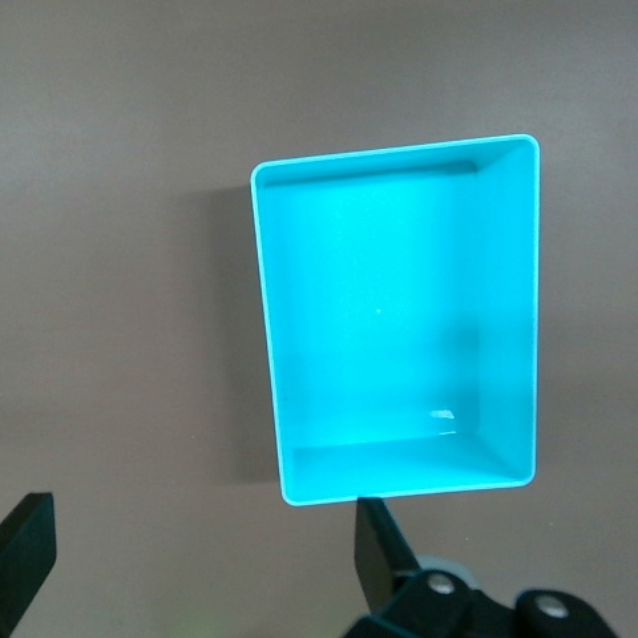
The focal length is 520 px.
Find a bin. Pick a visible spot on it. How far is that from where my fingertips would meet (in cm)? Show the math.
Where the fingertips would meet: pixel (209, 508), depth ≈ 16.4 cm
Bin: pixel (399, 319), depth ≈ 55.5 cm
Ahead = object depth - fingertip depth = 55.5 - 16.4 = 39.1 cm
Right of the fingertips ≈ 17.9 cm
Down from the fingertips ≈ -6.1 cm
Distance = √(ahead² + right² + down²) = √(39.1² + 17.9² + (-6.1)²) = 43.4 cm
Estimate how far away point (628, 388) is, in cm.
56.6
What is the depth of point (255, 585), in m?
0.63
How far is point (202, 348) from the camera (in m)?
0.57
